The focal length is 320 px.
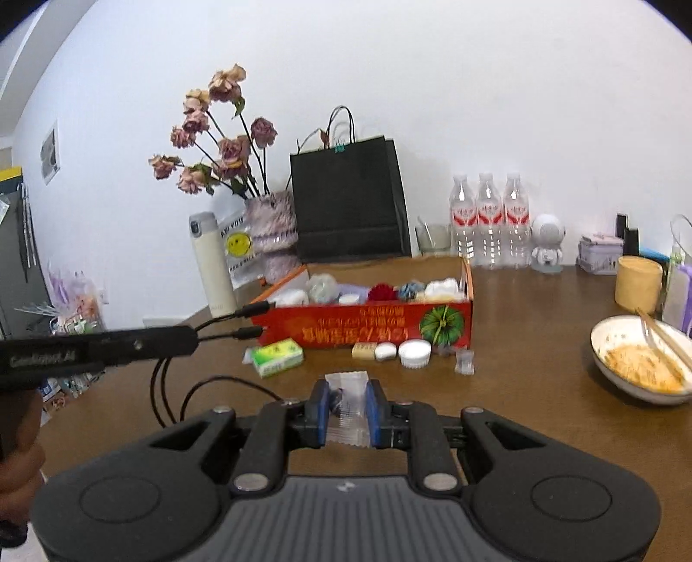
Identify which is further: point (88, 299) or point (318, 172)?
point (88, 299)

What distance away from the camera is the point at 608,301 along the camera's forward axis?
449 millimetres

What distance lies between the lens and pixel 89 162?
107.3cm

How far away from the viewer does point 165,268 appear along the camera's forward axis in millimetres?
1138

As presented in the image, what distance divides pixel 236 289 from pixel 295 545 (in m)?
0.906

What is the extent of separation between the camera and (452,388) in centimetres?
33.6

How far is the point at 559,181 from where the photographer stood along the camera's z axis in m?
0.594

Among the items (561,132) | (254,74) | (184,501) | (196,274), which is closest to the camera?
(184,501)

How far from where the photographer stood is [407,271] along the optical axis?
2.007 ft

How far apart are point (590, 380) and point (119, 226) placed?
163.9 cm

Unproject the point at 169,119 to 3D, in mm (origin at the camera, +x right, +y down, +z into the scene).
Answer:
(-626, -680, 859)

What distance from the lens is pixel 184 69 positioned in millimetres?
756

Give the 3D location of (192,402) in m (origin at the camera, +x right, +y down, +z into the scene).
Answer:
(-0.207, 0.120, 0.384)

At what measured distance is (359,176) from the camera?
66.1 centimetres

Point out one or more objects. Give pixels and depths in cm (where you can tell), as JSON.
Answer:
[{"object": "orange cardboard box", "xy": [363, 331], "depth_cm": 43.6}, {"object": "white flask", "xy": [212, 264], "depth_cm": 61.8}, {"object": "small clear plastic sachet", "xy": [346, 415]}, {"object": "yellow cup", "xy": [638, 283]}, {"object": "green pack", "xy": [277, 357], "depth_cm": 42.8}, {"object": "black paper bag", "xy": [350, 199], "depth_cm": 68.9}]

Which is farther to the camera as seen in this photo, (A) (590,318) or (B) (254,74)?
(B) (254,74)

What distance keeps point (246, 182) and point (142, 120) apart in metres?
0.702

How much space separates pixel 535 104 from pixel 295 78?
0.614m
